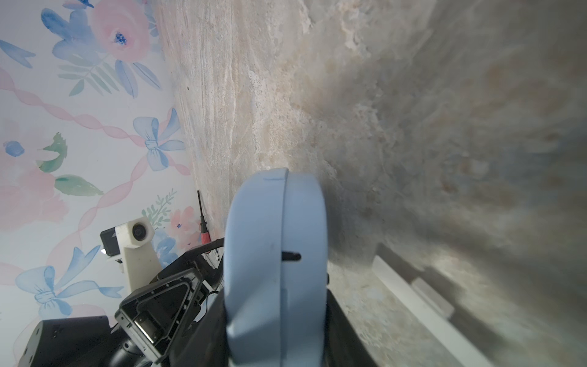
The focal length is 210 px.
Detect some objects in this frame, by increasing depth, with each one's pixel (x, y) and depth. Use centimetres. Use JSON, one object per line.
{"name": "white plastic bar", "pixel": [465, 352], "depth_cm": 9.6}
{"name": "red screwdriver", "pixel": [205, 237], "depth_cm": 55.4}

